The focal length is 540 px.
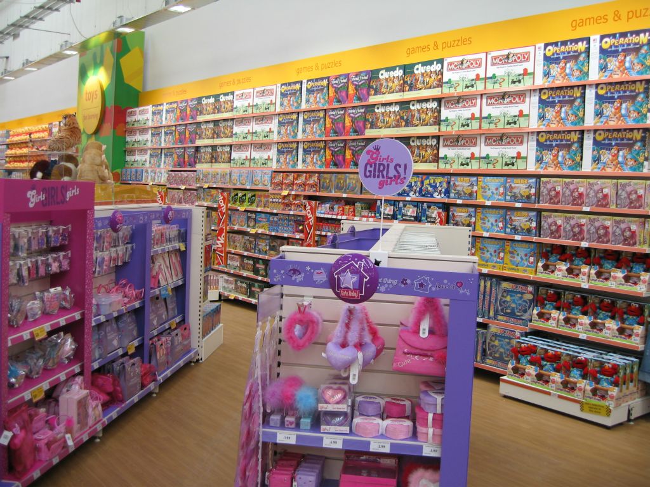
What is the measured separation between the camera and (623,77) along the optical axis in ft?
14.2

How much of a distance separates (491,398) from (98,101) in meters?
9.78

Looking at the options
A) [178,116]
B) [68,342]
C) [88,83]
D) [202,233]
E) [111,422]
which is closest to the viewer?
[68,342]

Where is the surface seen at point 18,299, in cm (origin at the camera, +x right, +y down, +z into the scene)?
(-163, 30, 290)

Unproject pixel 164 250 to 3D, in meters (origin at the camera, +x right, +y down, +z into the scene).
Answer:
(-1.36, 0.06, 4.60)

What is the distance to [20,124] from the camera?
628 inches

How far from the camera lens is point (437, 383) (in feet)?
6.57

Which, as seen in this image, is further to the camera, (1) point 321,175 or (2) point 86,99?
(2) point 86,99

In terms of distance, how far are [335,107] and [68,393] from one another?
4.54m

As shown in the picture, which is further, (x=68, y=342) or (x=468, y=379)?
(x=68, y=342)

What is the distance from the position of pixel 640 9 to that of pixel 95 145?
16.1 feet

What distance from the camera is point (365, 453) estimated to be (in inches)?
82.9

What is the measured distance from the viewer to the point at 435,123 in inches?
220

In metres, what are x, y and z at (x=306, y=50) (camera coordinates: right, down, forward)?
(-0.26, -2.72, 7.64)

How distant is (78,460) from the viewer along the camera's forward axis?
3305 mm

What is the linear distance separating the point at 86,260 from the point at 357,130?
3.87 m

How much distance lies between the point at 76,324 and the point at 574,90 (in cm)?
432

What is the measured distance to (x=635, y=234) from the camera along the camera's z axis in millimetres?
4285

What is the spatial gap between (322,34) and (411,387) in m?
6.33

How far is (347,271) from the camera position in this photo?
1791mm

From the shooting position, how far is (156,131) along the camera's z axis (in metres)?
10.3

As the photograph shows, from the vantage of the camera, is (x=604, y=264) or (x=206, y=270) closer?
(x=604, y=264)

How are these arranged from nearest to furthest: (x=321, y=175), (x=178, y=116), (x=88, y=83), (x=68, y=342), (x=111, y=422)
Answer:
(x=68, y=342), (x=111, y=422), (x=321, y=175), (x=178, y=116), (x=88, y=83)
